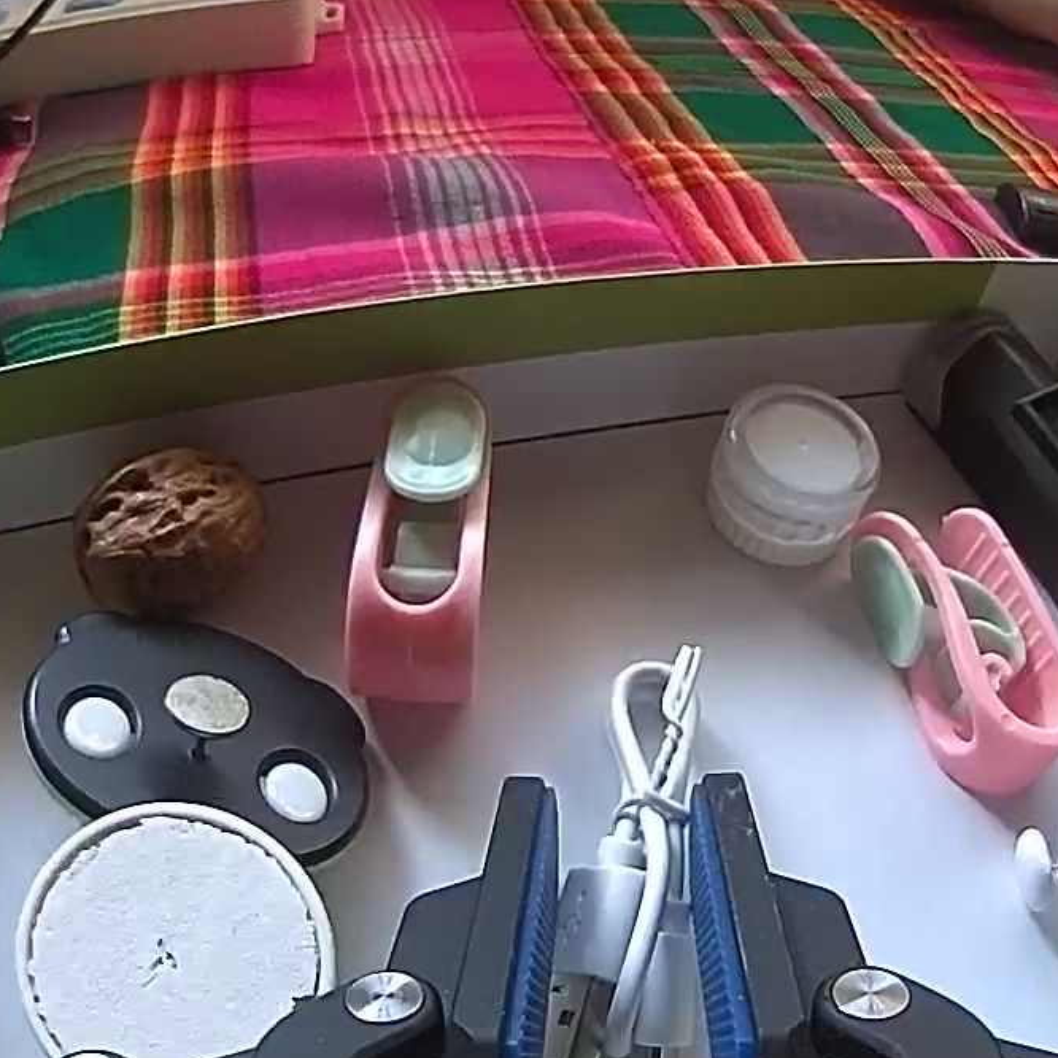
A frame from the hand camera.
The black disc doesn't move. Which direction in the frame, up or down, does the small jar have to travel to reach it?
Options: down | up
down
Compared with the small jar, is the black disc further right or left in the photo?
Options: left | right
left
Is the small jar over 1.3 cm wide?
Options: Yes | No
Yes
